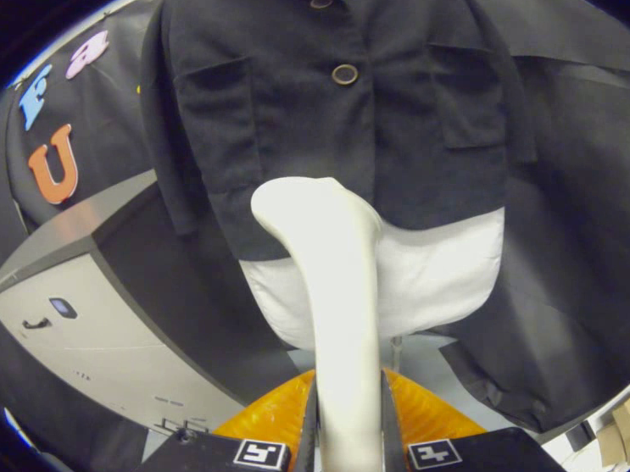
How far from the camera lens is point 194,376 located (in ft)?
1.002

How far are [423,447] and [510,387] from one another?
1.073 m

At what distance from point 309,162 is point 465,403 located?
3.692ft

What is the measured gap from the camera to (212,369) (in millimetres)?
324

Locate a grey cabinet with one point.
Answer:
[85, 309]

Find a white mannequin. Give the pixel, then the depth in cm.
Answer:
(433,280), 30.2 cm

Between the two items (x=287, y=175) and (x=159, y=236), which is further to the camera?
(x=159, y=236)

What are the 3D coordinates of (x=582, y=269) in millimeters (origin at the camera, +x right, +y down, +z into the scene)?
(637, 69, 409)

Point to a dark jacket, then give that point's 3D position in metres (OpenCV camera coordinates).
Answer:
(331, 124), at (0.011, -0.121, 0.236)

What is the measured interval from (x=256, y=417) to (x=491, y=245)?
33.0cm

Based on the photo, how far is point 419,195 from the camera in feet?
0.872

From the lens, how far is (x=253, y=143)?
0.237 meters

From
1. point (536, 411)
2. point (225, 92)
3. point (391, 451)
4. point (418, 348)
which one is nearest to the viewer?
point (391, 451)

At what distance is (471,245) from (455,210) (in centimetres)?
6.0

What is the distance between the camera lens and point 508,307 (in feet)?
2.294

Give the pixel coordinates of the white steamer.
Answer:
(335, 292)

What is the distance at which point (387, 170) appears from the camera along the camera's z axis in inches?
10.18

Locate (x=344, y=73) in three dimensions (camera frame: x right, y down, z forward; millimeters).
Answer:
(20, -180, 214)

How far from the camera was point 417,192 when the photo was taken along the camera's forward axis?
265 mm

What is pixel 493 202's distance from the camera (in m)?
0.269

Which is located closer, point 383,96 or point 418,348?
point 383,96
